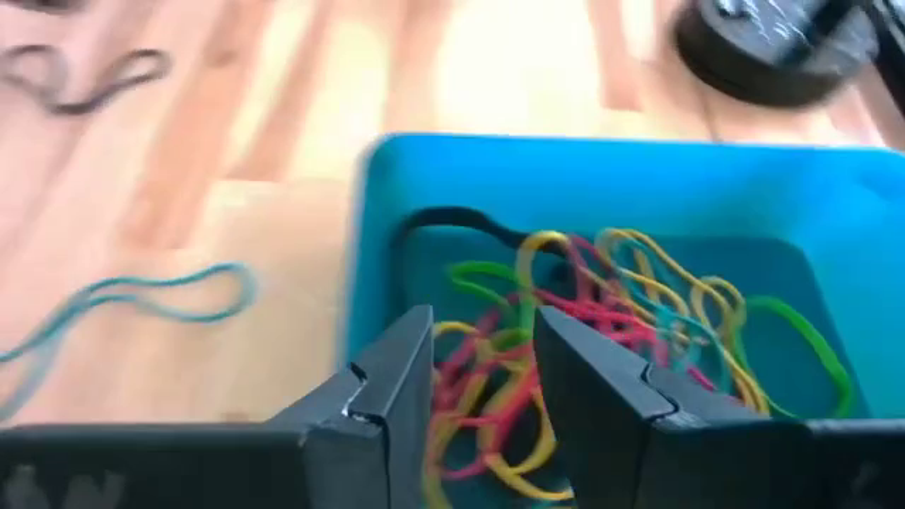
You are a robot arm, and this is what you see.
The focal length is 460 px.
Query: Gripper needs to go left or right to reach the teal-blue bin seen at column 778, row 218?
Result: right
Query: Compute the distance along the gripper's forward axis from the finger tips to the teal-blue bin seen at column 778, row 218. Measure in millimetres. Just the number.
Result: 143
